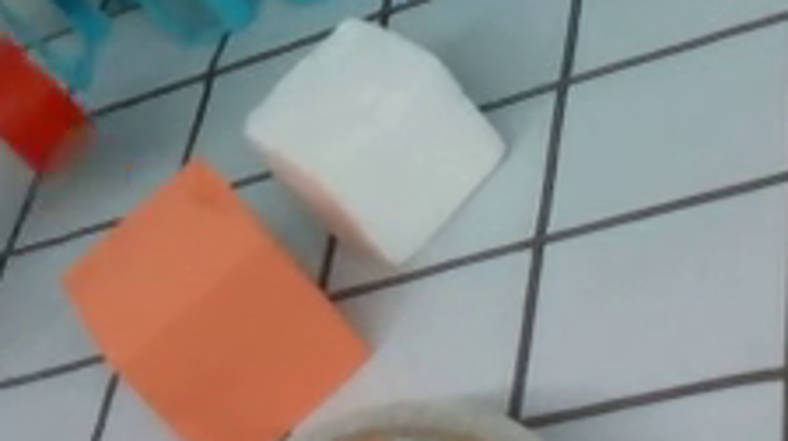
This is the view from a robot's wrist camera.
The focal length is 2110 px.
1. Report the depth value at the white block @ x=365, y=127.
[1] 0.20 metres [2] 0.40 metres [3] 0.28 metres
2
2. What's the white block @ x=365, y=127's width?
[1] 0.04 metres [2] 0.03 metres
1
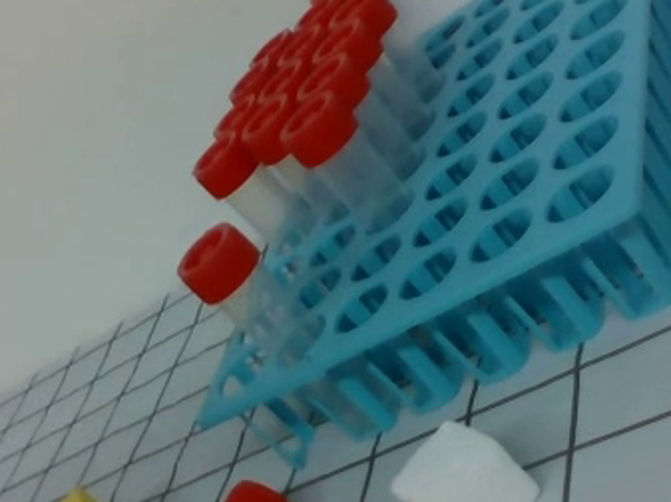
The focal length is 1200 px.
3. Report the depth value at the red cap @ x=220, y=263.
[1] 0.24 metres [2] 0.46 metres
2
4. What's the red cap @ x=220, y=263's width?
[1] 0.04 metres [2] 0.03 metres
2
